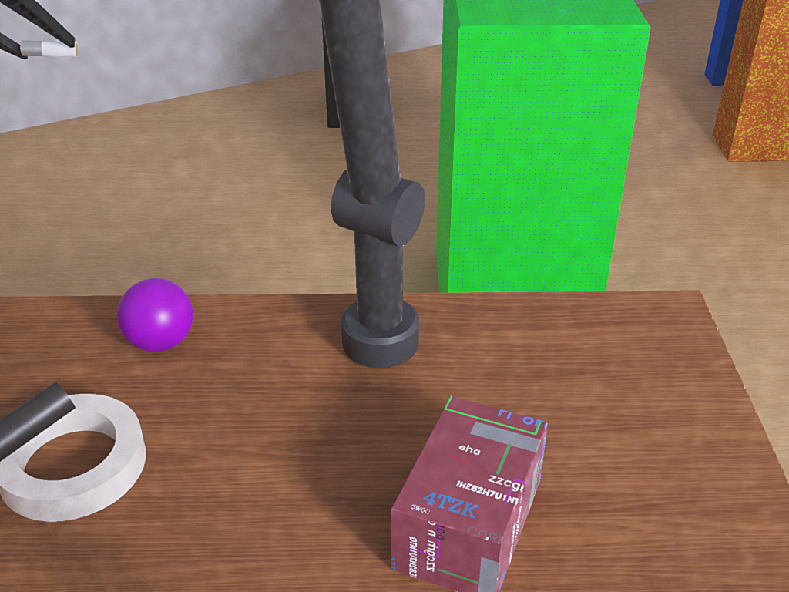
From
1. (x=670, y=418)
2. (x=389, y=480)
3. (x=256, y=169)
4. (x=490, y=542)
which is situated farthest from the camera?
(x=256, y=169)

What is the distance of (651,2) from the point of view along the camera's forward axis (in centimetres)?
384.2

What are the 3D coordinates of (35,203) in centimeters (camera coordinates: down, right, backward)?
(-25.8, -100.7, -257.4)

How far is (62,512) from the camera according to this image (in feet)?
2.248

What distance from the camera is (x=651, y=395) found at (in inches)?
31.36

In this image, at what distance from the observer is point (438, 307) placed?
89.7cm

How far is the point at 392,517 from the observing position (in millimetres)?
619

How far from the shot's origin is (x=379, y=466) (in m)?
0.732

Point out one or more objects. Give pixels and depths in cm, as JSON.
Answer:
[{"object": "box", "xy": [468, 497], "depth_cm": 62.1}, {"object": "ball", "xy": [155, 314], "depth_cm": 80.3}]

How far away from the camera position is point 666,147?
282.8 centimetres

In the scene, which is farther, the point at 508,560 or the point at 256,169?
the point at 256,169

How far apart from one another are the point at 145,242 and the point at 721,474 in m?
1.945

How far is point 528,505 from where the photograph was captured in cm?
68.6

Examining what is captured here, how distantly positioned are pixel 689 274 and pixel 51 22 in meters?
1.811

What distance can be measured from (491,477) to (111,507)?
293 millimetres

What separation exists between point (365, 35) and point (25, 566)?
1.461 feet

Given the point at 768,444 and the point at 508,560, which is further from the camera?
the point at 768,444

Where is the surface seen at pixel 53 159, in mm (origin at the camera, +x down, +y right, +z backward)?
(-414, -1031, -2780)
